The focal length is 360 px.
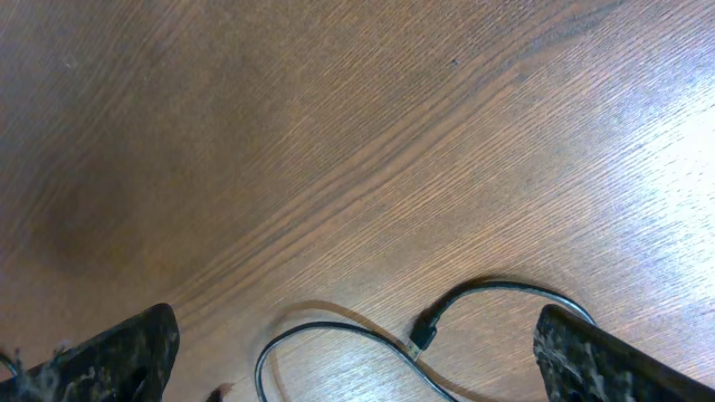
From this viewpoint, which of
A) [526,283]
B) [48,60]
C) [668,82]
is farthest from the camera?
[48,60]

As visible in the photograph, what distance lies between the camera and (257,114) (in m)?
0.255

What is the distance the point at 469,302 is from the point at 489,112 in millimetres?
137

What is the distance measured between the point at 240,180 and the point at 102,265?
0.597ft

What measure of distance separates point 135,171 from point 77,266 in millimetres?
135

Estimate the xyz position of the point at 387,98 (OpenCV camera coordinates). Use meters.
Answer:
(0.021, -0.065, 0.232)

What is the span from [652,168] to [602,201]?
0.032 meters

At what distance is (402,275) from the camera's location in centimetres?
27.1

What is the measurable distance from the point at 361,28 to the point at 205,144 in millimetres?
142

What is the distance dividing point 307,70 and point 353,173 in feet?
0.245

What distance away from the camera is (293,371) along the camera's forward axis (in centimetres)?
32.9

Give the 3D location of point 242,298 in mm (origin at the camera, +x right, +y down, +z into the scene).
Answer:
(-96, 86, 313)

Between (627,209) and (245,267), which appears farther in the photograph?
(245,267)

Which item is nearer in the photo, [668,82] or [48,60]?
[668,82]

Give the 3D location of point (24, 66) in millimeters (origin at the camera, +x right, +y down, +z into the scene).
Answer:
(-263, -106, 286)

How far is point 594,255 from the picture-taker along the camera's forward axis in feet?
0.772

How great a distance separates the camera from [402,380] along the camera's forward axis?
0.997 ft

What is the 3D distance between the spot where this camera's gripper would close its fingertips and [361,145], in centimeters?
16.7

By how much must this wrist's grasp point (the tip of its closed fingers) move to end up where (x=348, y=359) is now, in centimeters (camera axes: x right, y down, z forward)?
(-0.5, 10.2, 21.5)

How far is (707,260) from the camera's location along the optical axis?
0.727 feet

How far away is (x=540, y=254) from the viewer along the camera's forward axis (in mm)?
243

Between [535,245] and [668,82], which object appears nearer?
[668,82]

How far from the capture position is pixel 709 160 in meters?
0.204

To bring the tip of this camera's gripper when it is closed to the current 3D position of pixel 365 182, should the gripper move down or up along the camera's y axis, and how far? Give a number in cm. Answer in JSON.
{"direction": "up", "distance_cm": 4.7}

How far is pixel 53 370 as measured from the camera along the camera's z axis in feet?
0.199

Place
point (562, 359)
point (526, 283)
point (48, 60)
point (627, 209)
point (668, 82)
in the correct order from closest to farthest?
point (562, 359)
point (668, 82)
point (627, 209)
point (526, 283)
point (48, 60)

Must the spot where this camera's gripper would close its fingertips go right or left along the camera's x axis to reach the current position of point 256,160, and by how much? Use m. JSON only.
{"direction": "left", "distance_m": 0.072}
